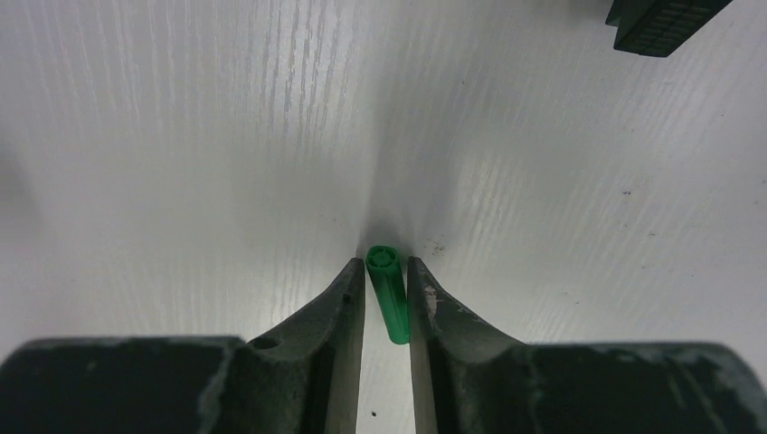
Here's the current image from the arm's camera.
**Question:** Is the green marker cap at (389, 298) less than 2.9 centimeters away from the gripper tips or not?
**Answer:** yes

